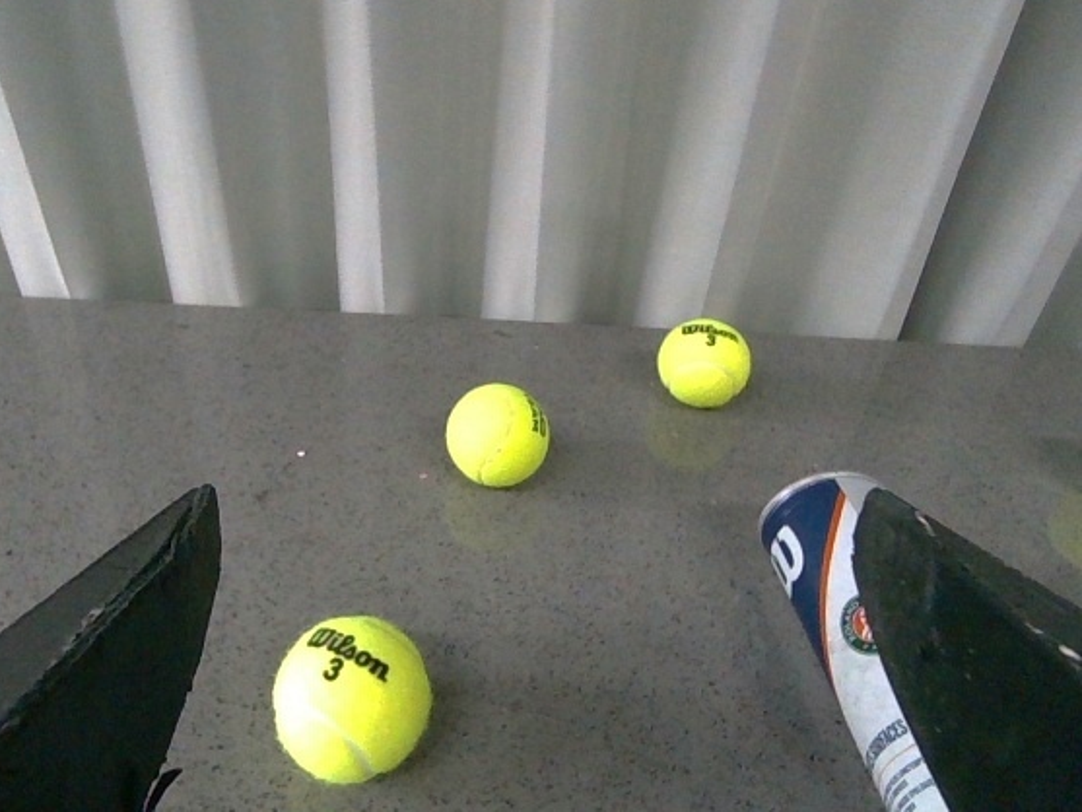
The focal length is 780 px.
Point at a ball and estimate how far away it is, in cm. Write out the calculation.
Location: (350, 700)
Endpoints: (272, 699), (430, 699)
Apparent size = 430 − 272 = 158 px
True size ≈ 6.6 cm
Distance = focal length × true size / apparent size = 780 × 6.6 / 158 = 32.6 cm
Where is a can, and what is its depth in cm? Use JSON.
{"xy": [807, 521], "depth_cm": 35.8}
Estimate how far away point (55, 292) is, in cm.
71.0
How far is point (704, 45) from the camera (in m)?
0.594
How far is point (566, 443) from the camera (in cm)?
56.0
